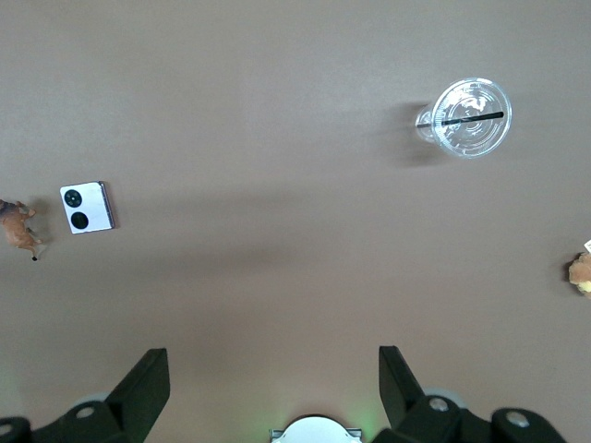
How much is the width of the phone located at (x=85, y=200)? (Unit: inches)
About 3.2 in.
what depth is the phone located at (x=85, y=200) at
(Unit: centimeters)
About 61.9 cm.
